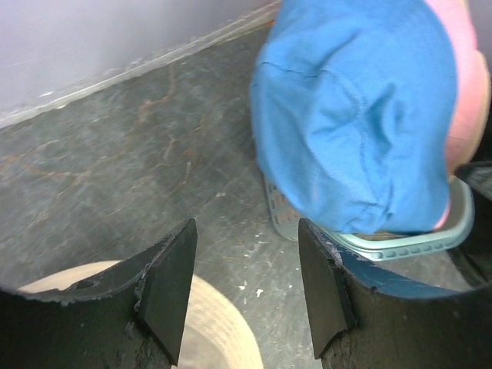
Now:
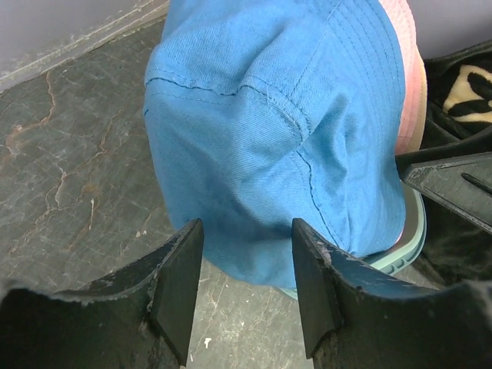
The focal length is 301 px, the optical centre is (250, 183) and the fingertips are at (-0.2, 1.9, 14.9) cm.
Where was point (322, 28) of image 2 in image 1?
[387, 37]
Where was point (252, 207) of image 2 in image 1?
[317, 154]
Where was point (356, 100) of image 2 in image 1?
[406, 90]
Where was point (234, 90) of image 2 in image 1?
[315, 73]
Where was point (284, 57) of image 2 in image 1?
[354, 54]
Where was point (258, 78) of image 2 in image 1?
[333, 66]
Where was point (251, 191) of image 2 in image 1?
[319, 143]
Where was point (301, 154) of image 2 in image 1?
[357, 127]
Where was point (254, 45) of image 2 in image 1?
[333, 45]
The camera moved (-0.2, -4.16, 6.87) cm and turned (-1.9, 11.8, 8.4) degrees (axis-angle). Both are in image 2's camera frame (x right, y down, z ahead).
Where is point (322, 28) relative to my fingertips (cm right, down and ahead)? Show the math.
Match in image 1: (387, 37)
Lens distortion: small
With the camera's turn undone = (387, 37) rotated by (1.9, -11.8, -8.4) degrees = (298, 21)
Disparity in x = 298 - 322 = -24 px
Pixels from centre = 298 - 250 = 48 px
Depth = (focal length * move right - pixels from centre * move ahead) / disparity = (301 * (-0.2) - 48 * 6.87) / (-24) = (-60.2 - 329.76) / (-24) = -389.96 / (-24) = 16.2 cm
Right of the camera = (x - centre x) * depth / focal length = (322 - 250) * 16.2 / 301 = 3.9 cm
Down from the camera = (y - centre y) * depth / focal length = (28 - 183) * 16.2 / 301 = -8.3 cm
Offset = (right, down, depth) - fingertips = (3.9, -8.3, 16.2) - (-0.2, 1.9, 14.9) = (4.1, -10.2, 1.3) cm
Between the fingers? no
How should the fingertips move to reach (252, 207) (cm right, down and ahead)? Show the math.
Match in image 1: (317, 154)
Lens distortion: small
With the camera's turn undone = (317, 154) rotated by (1.9, -11.8, -8.4) degrees = (249, 140)
Disparity in y = 140 - 207 = -67 px
Pixels from centre = 140 - 183 = -43 px
Depth = (focal length * move down - pixels from centre * move ahead) / disparity = (301 * (-4.16) - (-43) * 6.87) / (-67) = (-1252.16 - (-295.41)) / (-67) = -956.75 / (-67) = 14.3 cm
Right of the camera = (x - centre x) * depth / focal length = (252 - 250) * 14.3 / 301 = 0.1 cm
Down from the camera = (y - centre y) * depth / focal length = (207 - 183) * 14.3 / 301 = 1.1 cm
Offset = (right, down, depth) - fingertips = (0.1, 1.1, 14.3) - (-0.2, 1.9, 14.9) = (0.3, -0.8, -0.6) cm
Between the fingers? yes
